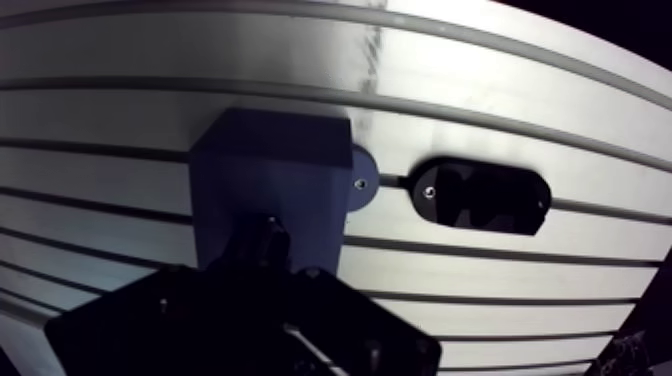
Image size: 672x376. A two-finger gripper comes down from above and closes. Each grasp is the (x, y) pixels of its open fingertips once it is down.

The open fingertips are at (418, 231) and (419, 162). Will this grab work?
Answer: No

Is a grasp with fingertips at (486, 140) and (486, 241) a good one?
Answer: Yes

